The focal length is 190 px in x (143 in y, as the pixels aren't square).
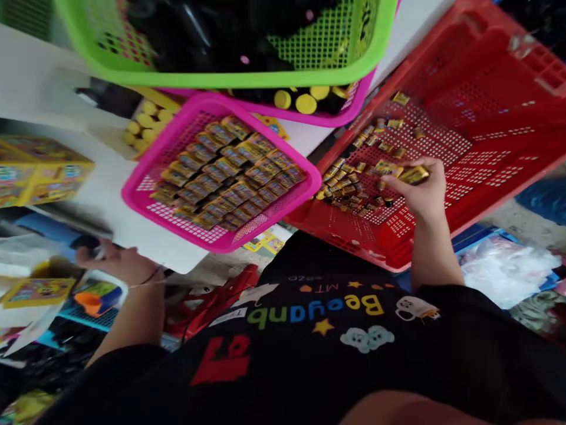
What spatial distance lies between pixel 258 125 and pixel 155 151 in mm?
197

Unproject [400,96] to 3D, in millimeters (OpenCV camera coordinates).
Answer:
(338, -444, 481)

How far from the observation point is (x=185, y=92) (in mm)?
328

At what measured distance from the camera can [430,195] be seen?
0.254 meters

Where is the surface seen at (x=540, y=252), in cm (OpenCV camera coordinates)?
(144.3, 30.2, 75.2)

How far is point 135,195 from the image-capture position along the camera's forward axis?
46.1 cm

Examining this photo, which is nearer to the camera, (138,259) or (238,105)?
(238,105)

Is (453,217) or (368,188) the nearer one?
(453,217)

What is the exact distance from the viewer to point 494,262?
2.906ft

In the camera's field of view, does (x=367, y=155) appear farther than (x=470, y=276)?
No

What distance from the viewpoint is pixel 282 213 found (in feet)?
1.288

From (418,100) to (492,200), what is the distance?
44.1 centimetres

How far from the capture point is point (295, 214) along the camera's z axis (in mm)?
502

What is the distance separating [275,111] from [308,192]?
176mm

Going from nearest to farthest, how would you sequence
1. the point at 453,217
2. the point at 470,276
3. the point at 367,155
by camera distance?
1. the point at 453,217
2. the point at 367,155
3. the point at 470,276

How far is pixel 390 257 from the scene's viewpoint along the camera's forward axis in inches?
20.20

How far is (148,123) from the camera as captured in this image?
422mm

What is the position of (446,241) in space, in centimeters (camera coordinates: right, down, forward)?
(27.2, 6.5, 26.2)

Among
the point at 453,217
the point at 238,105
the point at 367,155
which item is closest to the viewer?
the point at 238,105

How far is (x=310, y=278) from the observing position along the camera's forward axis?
0.297 meters

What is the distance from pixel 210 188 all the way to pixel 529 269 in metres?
1.721

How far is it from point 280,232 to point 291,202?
0.692m

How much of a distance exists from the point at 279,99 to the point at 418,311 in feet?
1.404
